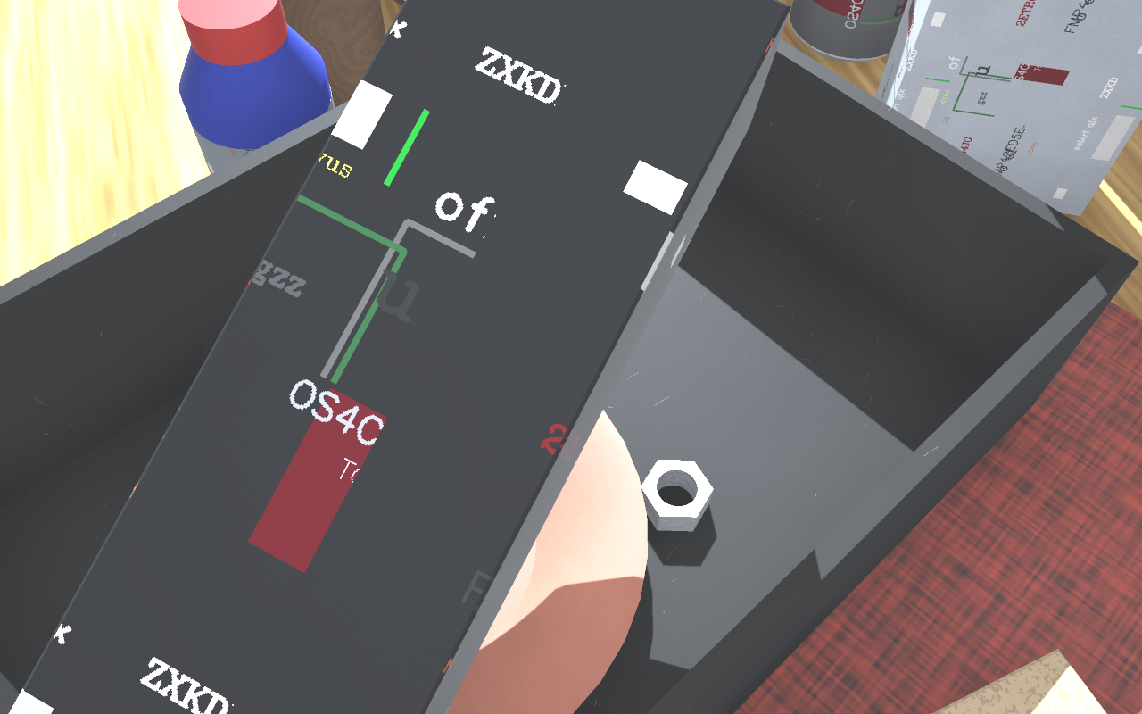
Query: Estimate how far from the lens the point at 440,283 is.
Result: 188 mm
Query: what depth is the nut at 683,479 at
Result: 307 mm
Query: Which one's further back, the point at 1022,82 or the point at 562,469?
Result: the point at 1022,82
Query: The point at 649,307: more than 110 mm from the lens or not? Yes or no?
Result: yes
